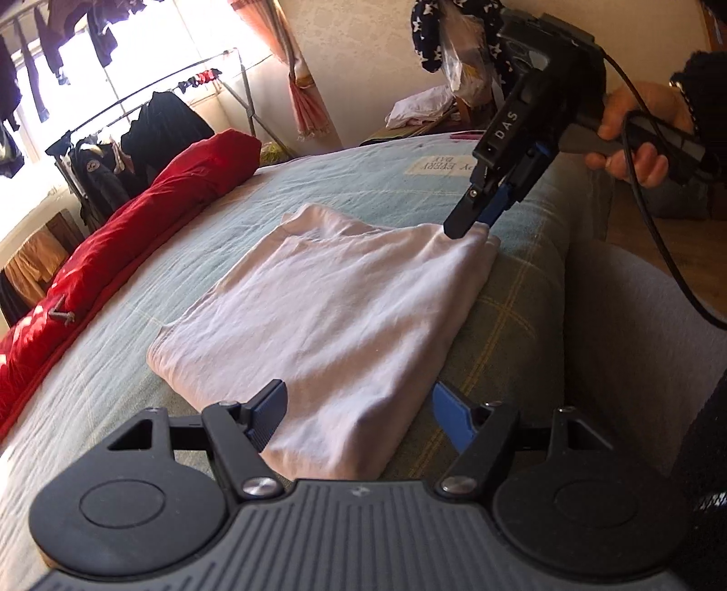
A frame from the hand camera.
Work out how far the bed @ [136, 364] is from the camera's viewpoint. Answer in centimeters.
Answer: 34.6 centimeters
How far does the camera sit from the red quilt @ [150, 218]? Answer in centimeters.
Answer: 74.0 centimeters
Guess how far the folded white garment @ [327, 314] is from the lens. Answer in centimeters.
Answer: 23.7 centimeters
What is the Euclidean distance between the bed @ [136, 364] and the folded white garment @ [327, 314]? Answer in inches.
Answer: 11.1 inches
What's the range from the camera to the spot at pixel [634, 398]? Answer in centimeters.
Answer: 19.5 centimeters
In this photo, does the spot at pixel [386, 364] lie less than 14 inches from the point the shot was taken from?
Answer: yep
